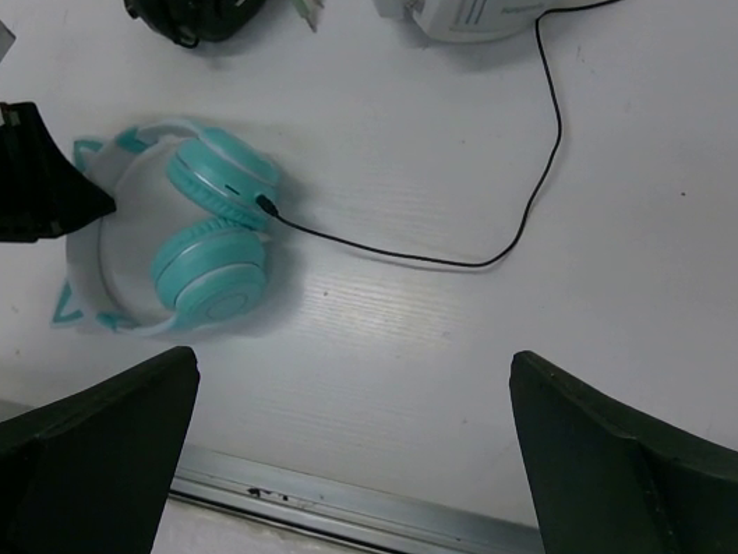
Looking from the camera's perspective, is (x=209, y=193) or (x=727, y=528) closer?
(x=727, y=528)

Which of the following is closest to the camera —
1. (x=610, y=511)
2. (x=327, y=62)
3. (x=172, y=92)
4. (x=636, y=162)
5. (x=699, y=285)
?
(x=610, y=511)

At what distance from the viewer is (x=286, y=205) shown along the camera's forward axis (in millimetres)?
447

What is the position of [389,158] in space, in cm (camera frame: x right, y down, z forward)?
(1.6, -9.2, 42.8)

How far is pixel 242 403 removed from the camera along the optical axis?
430 mm

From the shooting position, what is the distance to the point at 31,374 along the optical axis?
1.615 ft

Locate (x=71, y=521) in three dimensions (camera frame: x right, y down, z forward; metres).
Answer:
(-0.049, 0.040, 0.088)

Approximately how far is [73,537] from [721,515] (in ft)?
0.31

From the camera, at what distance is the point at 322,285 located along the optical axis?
1.399 ft

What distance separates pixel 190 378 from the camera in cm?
14.5

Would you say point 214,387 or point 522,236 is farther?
point 214,387

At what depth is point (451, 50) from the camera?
42.8 cm

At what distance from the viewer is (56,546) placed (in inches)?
3.30

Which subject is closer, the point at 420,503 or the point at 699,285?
the point at 699,285

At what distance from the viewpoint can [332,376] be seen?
413mm

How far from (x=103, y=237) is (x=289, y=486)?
10.86 inches

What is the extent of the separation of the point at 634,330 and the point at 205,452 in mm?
332

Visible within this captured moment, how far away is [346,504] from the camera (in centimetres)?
39.6

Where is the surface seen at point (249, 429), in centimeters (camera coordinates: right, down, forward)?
(-9.4, 11.9, 42.5)

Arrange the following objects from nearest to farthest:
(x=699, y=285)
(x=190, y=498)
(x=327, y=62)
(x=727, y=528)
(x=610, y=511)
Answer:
(x=727, y=528)
(x=610, y=511)
(x=699, y=285)
(x=190, y=498)
(x=327, y=62)

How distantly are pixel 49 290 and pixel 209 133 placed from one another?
0.24 meters

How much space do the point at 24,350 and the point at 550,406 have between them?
52.5cm

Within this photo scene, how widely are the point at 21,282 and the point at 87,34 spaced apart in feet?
0.82
